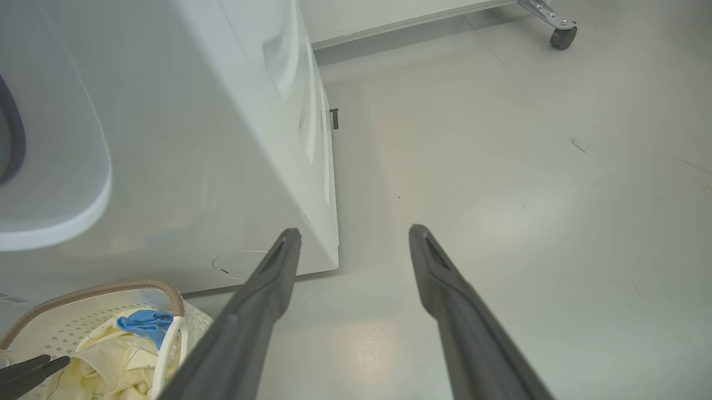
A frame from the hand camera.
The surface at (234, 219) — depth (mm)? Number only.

274

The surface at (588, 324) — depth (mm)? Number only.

332

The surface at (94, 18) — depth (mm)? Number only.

125

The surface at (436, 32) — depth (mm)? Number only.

785

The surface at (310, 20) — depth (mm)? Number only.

683

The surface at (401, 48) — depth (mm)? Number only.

781

